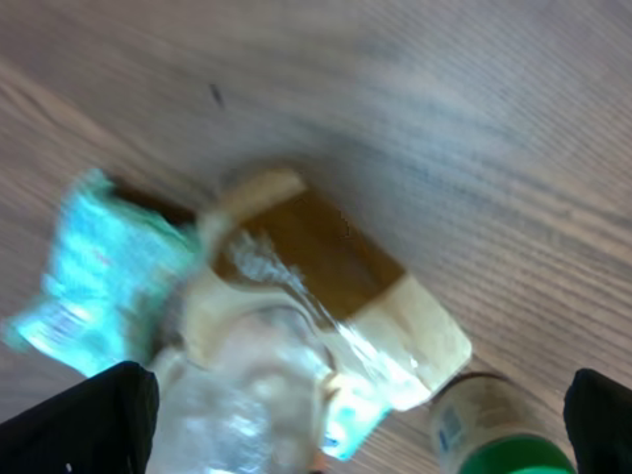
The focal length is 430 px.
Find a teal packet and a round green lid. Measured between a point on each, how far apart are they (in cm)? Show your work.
Teal packet: at (125, 250), depth ≈ 22.0 cm
Round green lid: at (511, 453), depth ≈ 21.5 cm
Difference in the image plane ≈ 22.3 cm
Depth difference = 22.0 - 21.5 = 0.5 cm
Distance = sqrt(difference in the image plane^2 + depth difference^2) = sqrt(22.3^2 + 0.5^2) = 22.3 cm
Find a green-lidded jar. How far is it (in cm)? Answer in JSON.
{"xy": [489, 441], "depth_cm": 22.6}
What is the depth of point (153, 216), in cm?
22.3
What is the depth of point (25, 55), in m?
0.227
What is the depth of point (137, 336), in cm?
23.5
